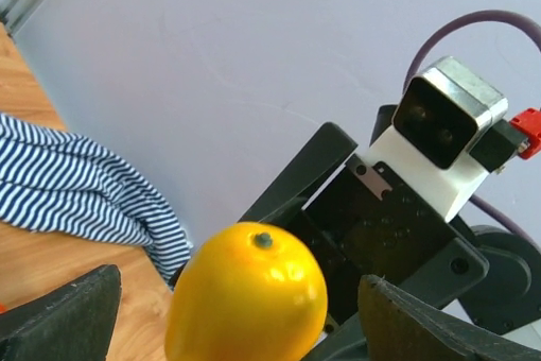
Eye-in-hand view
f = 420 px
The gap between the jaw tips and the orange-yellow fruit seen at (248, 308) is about 1.0 centimeters.
